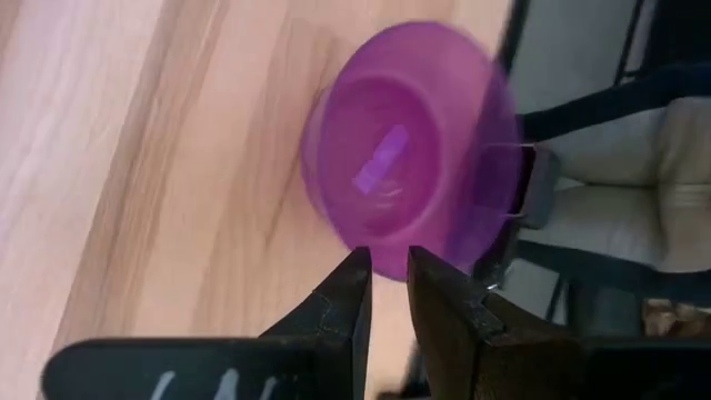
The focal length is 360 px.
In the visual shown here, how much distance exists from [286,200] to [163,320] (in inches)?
2.96

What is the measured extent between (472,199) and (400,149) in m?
0.050

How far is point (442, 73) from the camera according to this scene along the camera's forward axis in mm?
191

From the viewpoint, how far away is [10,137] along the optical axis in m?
0.125

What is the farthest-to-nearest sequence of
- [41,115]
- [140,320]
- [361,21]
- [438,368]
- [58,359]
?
1. [361,21]
2. [140,320]
3. [41,115]
4. [438,368]
5. [58,359]

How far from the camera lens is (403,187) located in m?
0.209

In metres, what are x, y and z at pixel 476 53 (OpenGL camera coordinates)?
(0.058, 0.074, -0.176)

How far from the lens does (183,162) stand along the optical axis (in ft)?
0.502

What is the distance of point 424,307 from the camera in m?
0.085

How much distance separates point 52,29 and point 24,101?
0.090 feet

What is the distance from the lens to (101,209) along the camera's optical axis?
14.0 cm

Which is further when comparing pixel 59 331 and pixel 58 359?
pixel 59 331

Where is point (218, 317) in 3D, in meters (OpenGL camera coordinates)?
(-0.065, -0.053, -0.167)

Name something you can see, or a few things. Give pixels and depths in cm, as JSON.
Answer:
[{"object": "purple bowl", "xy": [406, 145], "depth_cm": 20.7}]

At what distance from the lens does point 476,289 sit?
7.5 cm

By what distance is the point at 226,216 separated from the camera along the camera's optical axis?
0.164 meters

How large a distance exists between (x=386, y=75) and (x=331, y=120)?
4.0cm

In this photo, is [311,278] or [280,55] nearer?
[280,55]
